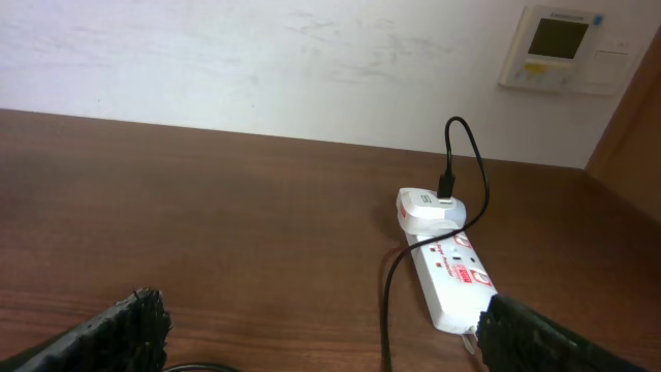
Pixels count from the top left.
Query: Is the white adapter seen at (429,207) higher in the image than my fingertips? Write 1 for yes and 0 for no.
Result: 1
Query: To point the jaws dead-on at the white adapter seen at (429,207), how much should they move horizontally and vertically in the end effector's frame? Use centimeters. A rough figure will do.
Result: 11 centimeters to the right / 10 centimeters down
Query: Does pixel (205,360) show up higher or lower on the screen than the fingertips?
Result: lower
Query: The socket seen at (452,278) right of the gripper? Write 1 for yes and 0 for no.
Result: 1
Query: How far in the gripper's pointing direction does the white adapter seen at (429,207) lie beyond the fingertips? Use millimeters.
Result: roughly 242 millimeters
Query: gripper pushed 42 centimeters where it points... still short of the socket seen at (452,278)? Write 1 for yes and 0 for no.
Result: 0
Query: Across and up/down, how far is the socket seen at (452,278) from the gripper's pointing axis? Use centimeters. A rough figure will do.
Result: 12 centimeters to the right / 14 centimeters down
